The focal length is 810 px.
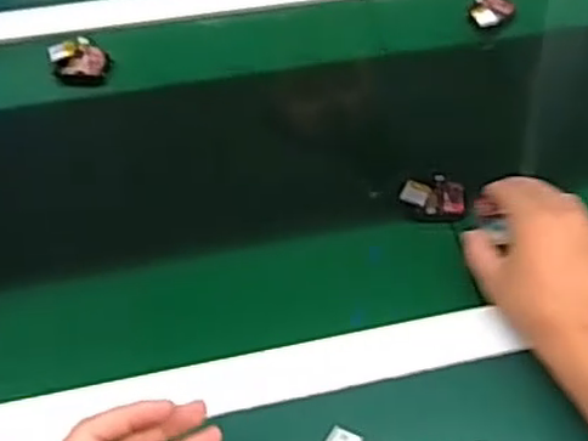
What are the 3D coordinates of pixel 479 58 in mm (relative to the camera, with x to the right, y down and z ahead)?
(282, -245, 1225)

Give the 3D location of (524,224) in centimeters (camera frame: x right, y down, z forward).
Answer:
(14.7, 0.2, 50.3)

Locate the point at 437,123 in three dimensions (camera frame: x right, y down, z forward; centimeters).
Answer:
(23.6, -15.8, 131.8)

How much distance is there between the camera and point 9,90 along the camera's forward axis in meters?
0.76

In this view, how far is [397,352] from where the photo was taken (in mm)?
551

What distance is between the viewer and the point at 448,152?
1.32m

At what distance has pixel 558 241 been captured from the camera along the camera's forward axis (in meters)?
0.49

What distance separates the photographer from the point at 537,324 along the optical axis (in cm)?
48.8

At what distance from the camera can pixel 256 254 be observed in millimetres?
621

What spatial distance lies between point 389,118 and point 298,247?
0.76m

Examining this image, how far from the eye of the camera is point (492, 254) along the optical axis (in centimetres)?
52.3

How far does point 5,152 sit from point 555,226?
58.5 cm

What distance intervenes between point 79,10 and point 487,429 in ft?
1.89

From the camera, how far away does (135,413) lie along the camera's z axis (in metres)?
0.43

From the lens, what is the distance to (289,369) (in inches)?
22.65
